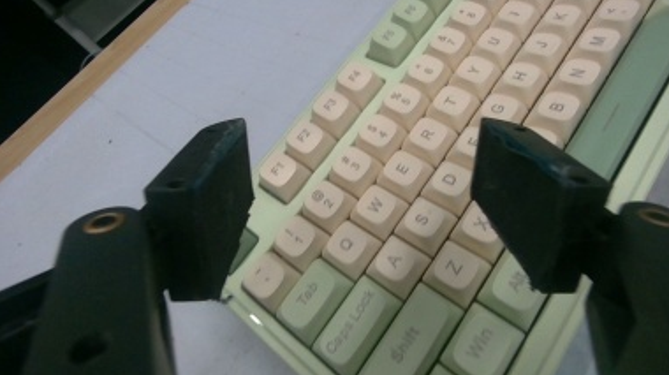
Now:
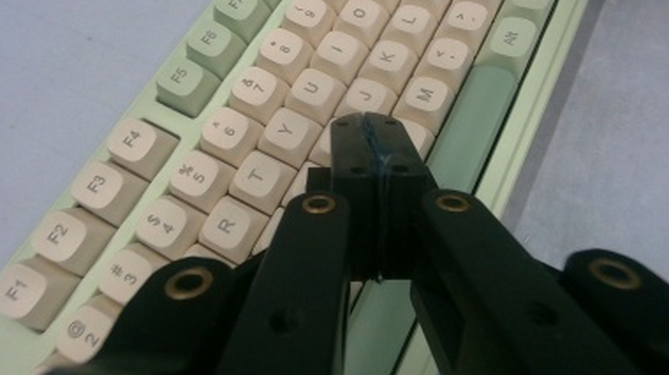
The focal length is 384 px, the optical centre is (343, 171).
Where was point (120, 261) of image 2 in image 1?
[348, 154]
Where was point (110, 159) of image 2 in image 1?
[337, 89]
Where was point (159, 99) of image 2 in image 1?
[368, 55]
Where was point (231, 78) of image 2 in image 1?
[424, 40]
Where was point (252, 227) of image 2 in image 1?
[447, 136]
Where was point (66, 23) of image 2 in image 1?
[279, 25]
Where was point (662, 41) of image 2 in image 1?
out of view
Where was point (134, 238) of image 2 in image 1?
[355, 142]
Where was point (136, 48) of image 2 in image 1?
[332, 38]
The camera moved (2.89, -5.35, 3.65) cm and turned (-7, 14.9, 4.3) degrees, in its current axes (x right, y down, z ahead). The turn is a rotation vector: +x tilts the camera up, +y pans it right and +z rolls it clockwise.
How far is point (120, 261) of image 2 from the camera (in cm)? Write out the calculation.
Same point in image 1: (348, 154)
Lens distortion: small
With the camera's turn undone = (348, 154) rotated by (7, -14.9, -4.3) degrees = (242, 109)
Parallax in y = 109 − 261 = -152 px
Pixels from centre = 109 − 171 = -62 px
Depth = (focal length × move down − pixels from centre × move ahead) ÷ parallax = (384 × (-5.35) − (-62) × 3.65) ÷ (-152) = (-2054.4 − (-226.3)) ÷ (-152) = -1828.1 ÷ (-152) = 12.0 cm
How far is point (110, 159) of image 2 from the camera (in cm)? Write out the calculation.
Same point in image 1: (337, 89)
Lens distortion: small
With the camera's turn undone = (337, 89) rotated by (7, -14.9, -4.3) degrees = (224, 38)
Parallax in y = 38 − 159 = -121 px
Pixels from centre = 38 − 171 = -133 px
Depth = (focal length × move down − pixels from centre × move ahead) ÷ parallax = (384 × (-5.35) − (-133) × 3.65) ÷ (-121) = (-2054.4 − (-485.45)) ÷ (-121) = -1568.95 ÷ (-121) = 13.0 cm
